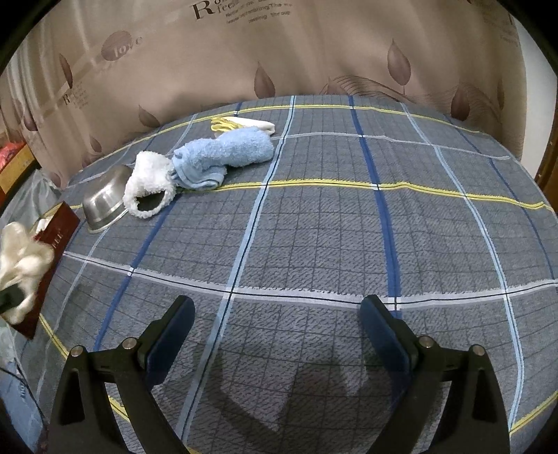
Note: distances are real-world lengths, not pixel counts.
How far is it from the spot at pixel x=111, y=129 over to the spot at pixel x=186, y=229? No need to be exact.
My estimate is 53 cm.
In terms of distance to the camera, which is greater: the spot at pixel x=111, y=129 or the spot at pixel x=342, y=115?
That's the spot at pixel x=111, y=129.
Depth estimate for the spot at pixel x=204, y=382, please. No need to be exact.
Looks like 10 cm.
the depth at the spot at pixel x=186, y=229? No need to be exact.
18 cm from the camera.
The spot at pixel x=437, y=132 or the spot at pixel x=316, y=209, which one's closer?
Looks like the spot at pixel x=316, y=209.
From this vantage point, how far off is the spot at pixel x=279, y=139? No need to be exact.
I'd say 26 cm.
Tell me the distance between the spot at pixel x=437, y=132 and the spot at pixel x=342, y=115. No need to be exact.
Straight line: 16 cm.
